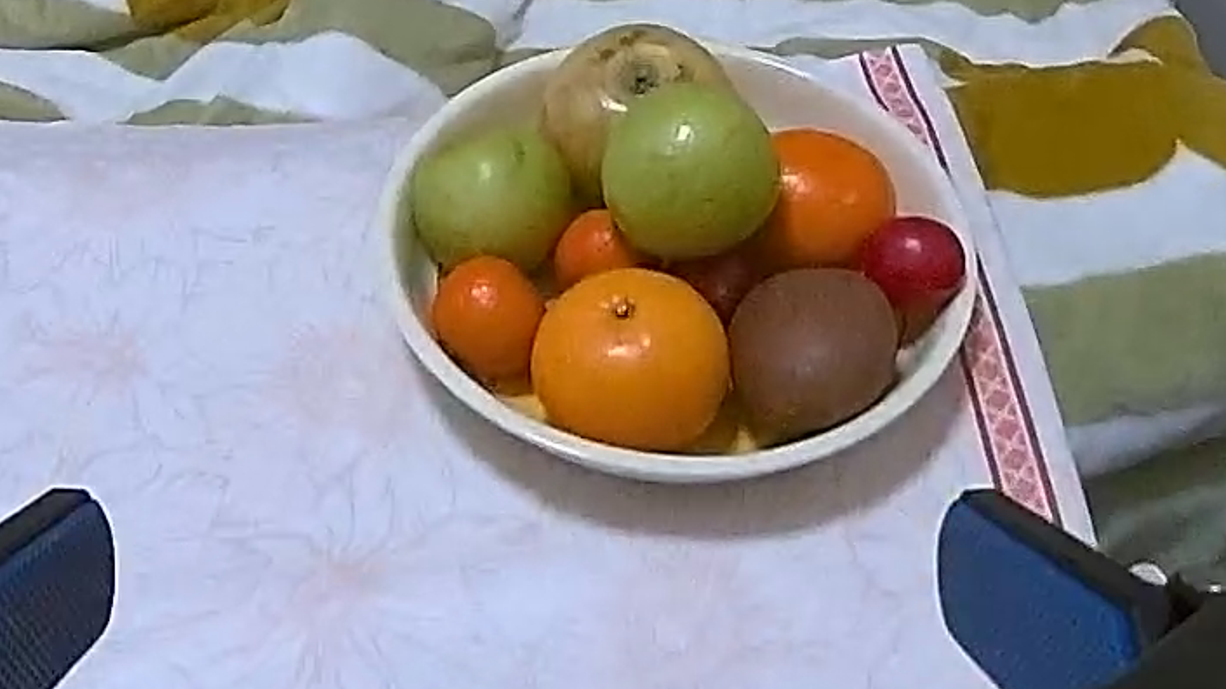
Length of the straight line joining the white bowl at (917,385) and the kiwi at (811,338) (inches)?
1.4 inches
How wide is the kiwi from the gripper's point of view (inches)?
2.1 inches
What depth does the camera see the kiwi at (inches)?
14.8 inches
